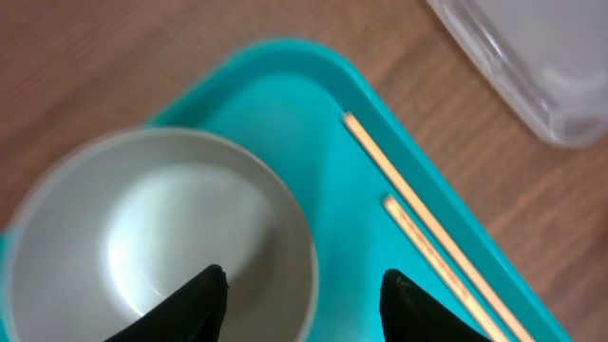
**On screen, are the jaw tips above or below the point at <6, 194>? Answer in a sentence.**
In the photo, the jaw tips are below the point at <6, 194>.

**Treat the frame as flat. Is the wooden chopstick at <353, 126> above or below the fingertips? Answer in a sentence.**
The wooden chopstick at <353, 126> appears above the fingertips in the frame.

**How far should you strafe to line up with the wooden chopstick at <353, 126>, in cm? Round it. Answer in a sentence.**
The TCP must translate sideways to align with the wooden chopstick at <353, 126>, by 3 cm to the right.

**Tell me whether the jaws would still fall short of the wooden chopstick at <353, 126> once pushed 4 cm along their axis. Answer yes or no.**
Yes.

